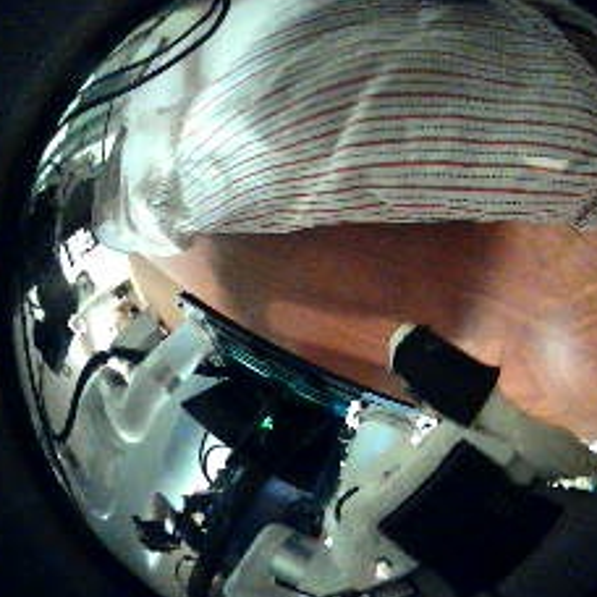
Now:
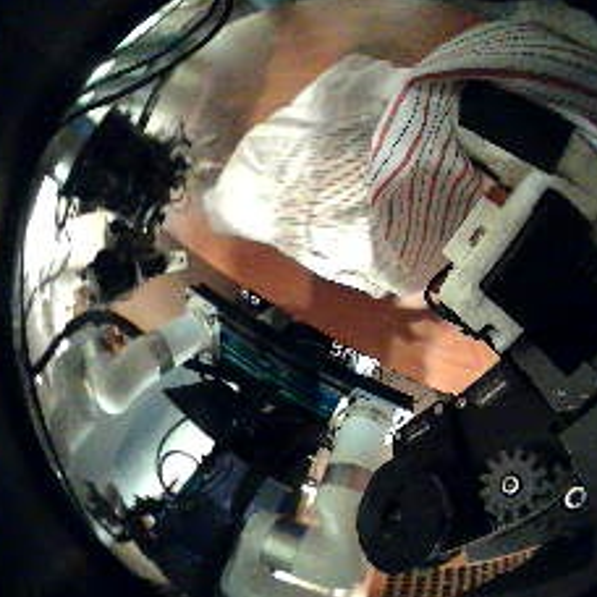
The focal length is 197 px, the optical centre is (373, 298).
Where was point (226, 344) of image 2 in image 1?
[226, 345]
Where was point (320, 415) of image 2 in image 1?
[335, 411]
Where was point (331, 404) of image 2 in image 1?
[343, 405]
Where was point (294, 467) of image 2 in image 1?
[316, 465]
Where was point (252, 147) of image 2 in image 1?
[140, 134]
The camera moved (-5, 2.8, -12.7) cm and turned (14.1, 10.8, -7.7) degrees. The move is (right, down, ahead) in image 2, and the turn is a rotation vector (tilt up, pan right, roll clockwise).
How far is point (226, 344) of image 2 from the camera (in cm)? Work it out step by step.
In image 1: (226, 345)
Lens distortion: too large to triangulate
Estimated depth ≈ 40.0 cm
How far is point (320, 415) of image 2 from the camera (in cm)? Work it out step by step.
In image 1: (335, 411)
Lens distortion: too large to triangulate
Estimated depth ≈ 40.3 cm
